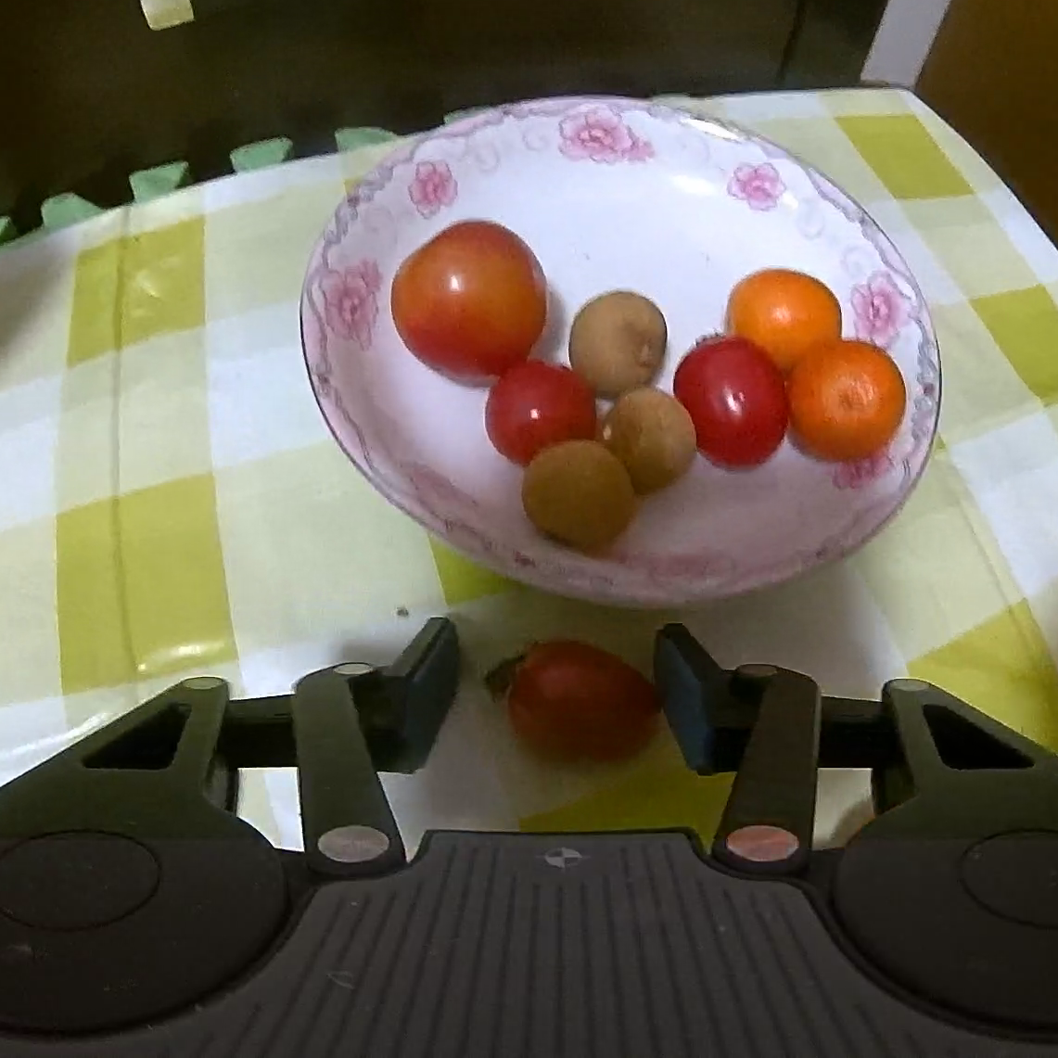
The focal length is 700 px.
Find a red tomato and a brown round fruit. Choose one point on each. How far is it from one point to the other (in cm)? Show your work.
Red tomato: at (726, 382), depth ≈ 17.2 cm
Brown round fruit: at (576, 486), depth ≈ 15.6 cm
Difference across the image ≈ 4.7 cm
Depth difference = 17.2 − 15.6 = 1.6 cm
Distance = √(difference across the image² + depth difference²) = √(4.7² + 1.6²) = 5.0 cm
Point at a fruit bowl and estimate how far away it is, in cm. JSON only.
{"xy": [658, 201], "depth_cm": 23.2}
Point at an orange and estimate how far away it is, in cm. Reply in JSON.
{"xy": [849, 394], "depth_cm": 16.3}
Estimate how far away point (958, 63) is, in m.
0.639
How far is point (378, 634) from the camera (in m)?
0.166
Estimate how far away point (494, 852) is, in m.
0.060
